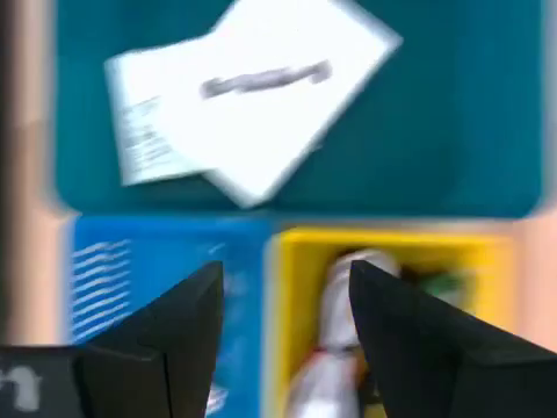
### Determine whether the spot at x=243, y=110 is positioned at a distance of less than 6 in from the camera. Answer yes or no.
no

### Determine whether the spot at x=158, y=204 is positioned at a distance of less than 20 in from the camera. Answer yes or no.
yes

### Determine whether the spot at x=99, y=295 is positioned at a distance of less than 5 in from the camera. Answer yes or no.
no

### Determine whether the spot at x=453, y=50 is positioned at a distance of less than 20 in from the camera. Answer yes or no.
yes

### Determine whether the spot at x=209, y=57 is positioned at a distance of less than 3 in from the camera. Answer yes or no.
no

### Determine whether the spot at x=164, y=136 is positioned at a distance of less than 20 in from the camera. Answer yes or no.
yes

